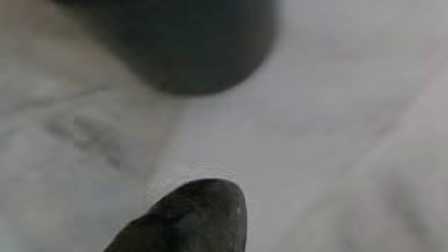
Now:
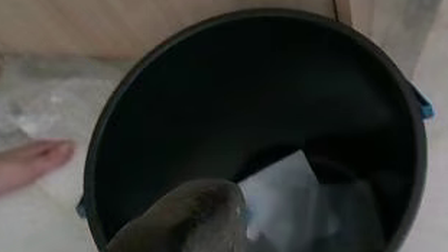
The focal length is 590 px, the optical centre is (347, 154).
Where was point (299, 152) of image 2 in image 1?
out of view
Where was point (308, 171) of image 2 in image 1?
out of view
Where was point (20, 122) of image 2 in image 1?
out of view
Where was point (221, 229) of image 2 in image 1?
on the gripper
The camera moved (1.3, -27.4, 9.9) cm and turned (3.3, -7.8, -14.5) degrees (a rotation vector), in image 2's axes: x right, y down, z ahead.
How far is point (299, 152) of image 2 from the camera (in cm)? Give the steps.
Same point in image 1: out of view, so can't triangulate
Depth ~ 80.2 cm
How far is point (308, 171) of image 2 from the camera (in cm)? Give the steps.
Same point in image 1: out of view, so can't triangulate
Depth ~ 79.6 cm
